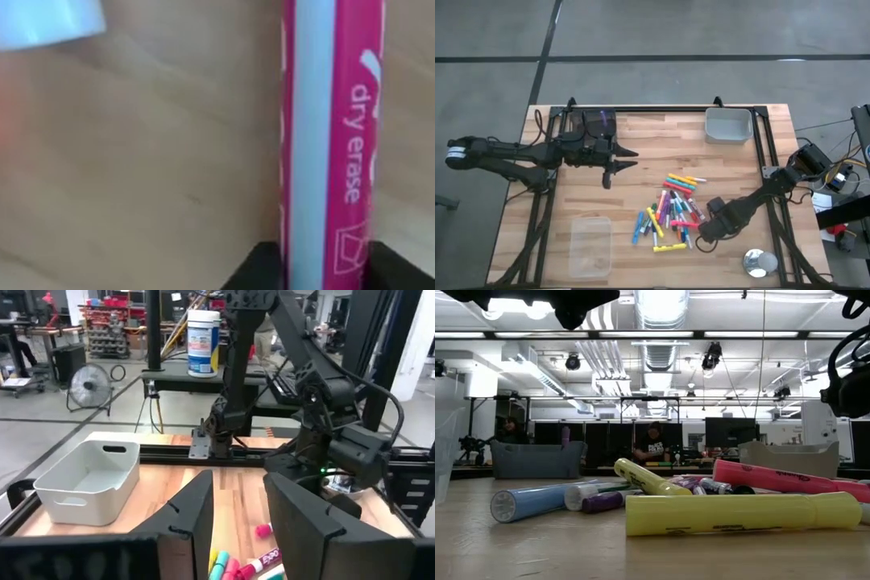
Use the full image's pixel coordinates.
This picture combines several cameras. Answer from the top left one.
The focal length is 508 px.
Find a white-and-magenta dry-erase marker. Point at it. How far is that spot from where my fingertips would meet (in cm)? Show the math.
Where the fingertips would meet: pixel (331, 269), depth ≈ 10.9 cm
White-and-magenta dry-erase marker: pixel (328, 140), depth ≈ 8.3 cm
Ahead = object depth - fingertip depth = 8.3 - 10.9 = -2.6 cm
Right of the fingertips ≈ -0.3 cm
Down from the fingertips ≈ -2.5 cm
Straight-line distance = √(ahead² + right² + down²) = √((-2.6)² + (-0.3)² + (-2.5)²) = 3.6 cm
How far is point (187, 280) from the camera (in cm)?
11.0
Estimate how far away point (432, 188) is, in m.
0.103
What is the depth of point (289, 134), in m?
0.085
